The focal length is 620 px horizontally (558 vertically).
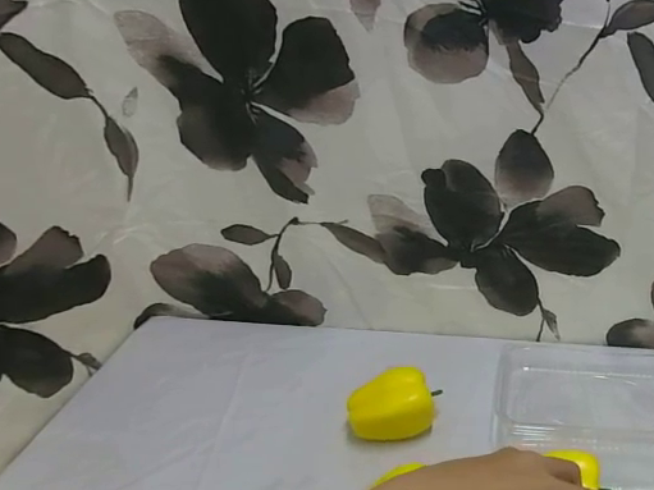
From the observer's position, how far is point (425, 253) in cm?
75.1

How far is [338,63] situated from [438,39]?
104 mm

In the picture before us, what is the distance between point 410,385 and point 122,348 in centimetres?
40.9

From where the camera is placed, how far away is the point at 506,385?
698 millimetres

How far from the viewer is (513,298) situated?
749 mm

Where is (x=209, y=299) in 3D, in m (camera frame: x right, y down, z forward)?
(-0.145, 0.081, 0.906)

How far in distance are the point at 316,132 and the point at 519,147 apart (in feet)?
0.712

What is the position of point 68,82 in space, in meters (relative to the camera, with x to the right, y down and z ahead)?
(-0.236, -0.175, 0.715)

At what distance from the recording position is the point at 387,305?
82.1 centimetres

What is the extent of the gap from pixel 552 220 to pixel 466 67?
0.689 feet

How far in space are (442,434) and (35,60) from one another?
0.557 m

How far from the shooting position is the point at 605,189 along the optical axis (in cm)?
61.9

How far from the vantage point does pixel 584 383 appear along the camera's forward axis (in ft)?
2.280

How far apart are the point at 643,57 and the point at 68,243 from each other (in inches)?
24.59

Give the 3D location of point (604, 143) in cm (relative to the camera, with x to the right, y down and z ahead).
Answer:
(27.0, -11.6, 58.2)

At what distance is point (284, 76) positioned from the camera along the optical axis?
0.677 meters

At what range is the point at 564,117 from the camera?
1.925ft

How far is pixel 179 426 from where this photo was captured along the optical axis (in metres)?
0.750
